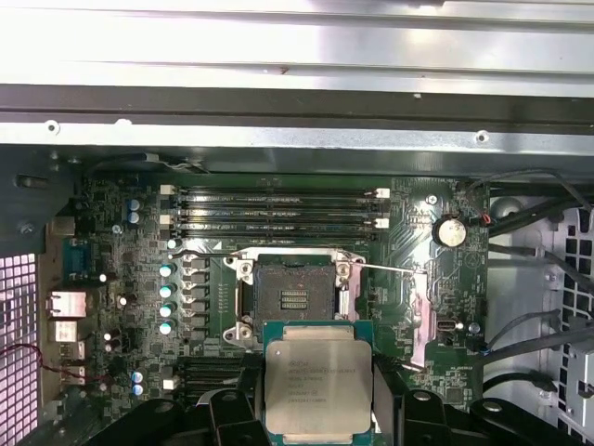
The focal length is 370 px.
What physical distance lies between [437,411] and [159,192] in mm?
231

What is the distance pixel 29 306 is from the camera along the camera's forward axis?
0.226m

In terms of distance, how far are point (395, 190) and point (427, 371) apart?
138 millimetres

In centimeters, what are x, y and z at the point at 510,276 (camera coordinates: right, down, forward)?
(16.9, 3.9, 28.9)

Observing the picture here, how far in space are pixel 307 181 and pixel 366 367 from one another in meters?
0.155

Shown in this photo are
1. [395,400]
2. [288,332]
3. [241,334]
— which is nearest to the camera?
[395,400]

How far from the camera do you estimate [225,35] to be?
284 millimetres

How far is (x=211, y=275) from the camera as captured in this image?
0.888ft

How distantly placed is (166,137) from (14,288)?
0.557ft

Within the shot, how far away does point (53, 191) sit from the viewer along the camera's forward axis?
0.205 metres

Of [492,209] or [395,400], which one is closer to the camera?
[395,400]

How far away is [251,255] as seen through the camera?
0.270 meters

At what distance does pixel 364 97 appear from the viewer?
0.383 feet

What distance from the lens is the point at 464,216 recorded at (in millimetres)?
272

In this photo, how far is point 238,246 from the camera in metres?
0.270

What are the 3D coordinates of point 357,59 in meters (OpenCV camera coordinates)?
(0.048, -0.133, 0.289)

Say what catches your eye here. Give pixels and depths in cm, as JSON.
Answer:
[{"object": "cpu", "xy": [318, 376], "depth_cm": 14.2}, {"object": "case wall", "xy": [278, 139], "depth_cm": 11.9}, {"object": "socket", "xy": [293, 298], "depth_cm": 26.9}]

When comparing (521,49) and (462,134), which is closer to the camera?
(462,134)
